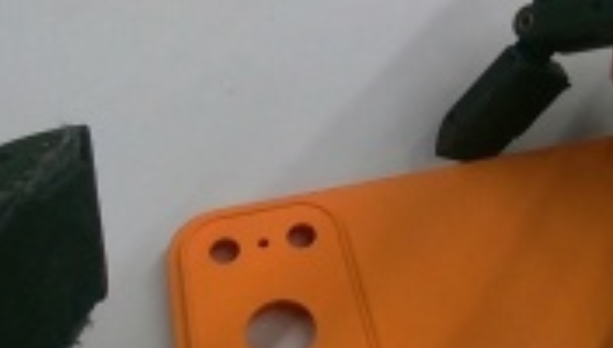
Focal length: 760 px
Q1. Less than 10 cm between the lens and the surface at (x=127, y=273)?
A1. No

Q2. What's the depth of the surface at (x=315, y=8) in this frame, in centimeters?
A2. Its depth is about 28 cm.

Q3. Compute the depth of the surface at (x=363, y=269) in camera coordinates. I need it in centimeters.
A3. The camera is 20 cm from the surface at (x=363, y=269).

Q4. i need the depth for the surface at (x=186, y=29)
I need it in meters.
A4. Roughly 0.28 m from the viewpoint.

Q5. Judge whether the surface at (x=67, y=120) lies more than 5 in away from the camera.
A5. Yes

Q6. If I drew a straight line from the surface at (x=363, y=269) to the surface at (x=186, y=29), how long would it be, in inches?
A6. 5 in or so.

